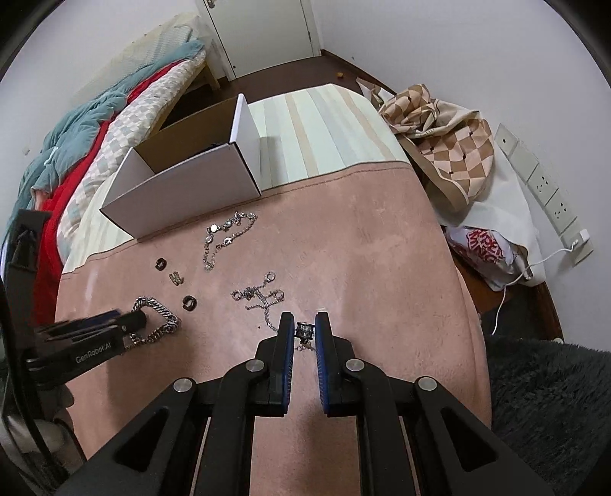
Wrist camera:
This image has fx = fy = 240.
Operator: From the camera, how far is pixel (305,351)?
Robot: The camera is 15.7 cm from pixel (305,351).
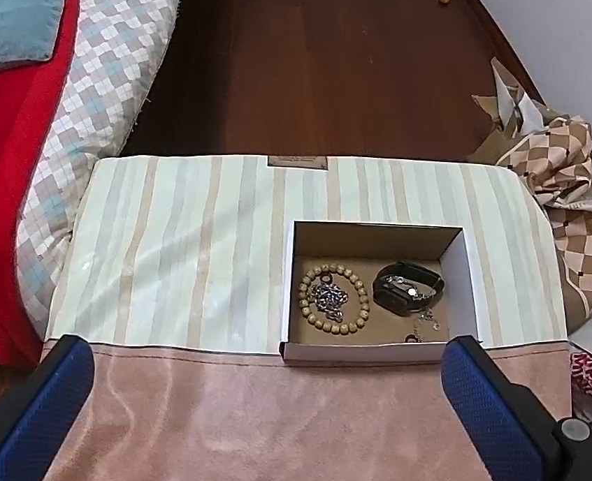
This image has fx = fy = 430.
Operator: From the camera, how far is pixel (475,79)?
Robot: The camera is 131.2 cm from pixel (475,79).
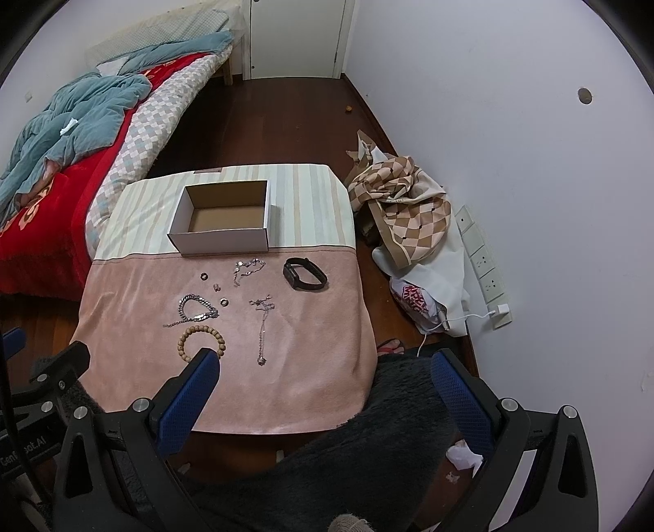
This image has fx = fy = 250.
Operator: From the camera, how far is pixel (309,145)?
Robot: The camera is 132.3 cm from pixel (309,145).
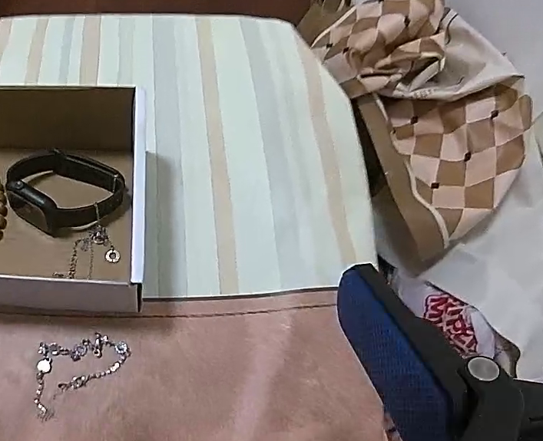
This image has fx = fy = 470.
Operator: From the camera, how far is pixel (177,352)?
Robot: The camera is 27.9 cm from pixel (177,352).
